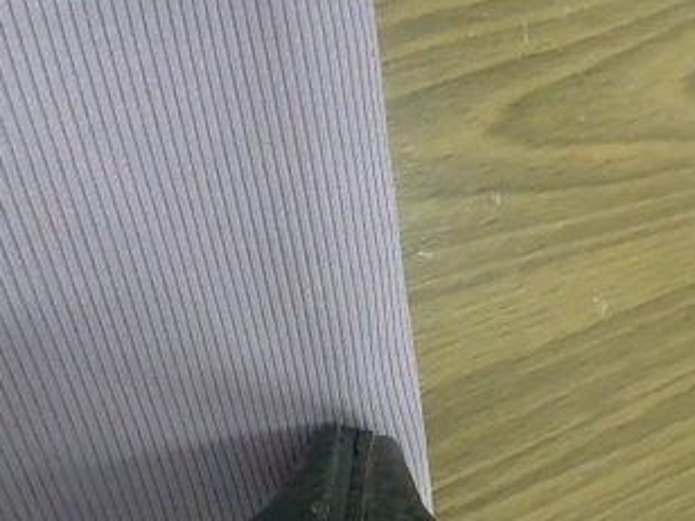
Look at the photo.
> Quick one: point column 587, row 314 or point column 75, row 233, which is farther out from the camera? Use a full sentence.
Between point column 587, row 314 and point column 75, row 233, the one that lies farther from the camera is point column 587, row 314.
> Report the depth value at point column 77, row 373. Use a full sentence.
From where the picture was taken, point column 77, row 373 is about 12 cm away.
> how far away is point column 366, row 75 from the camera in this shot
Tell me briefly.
Point column 366, row 75 is at a depth of 13 cm.
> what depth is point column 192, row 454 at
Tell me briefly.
Point column 192, row 454 is at a depth of 14 cm.
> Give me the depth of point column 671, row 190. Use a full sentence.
From where the picture was taken, point column 671, row 190 is about 17 cm away.
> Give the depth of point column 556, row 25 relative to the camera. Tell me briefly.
The depth of point column 556, row 25 is 15 cm.
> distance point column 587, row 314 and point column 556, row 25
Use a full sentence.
The vector from point column 587, row 314 to point column 556, row 25 has a length of 6 cm.
